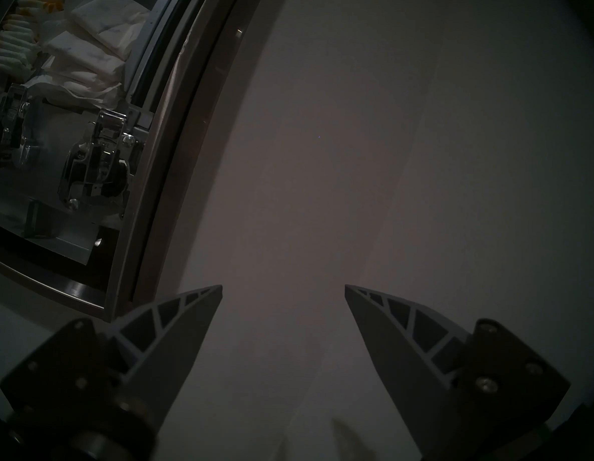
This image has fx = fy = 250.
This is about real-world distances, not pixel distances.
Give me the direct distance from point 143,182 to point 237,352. 24.7 centimeters
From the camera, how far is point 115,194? 19.9 centimeters
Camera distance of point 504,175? 20.2 centimeters
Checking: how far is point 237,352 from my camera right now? 32.1 centimeters
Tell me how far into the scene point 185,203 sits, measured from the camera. 26.3 centimeters
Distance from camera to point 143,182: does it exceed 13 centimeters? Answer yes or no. yes
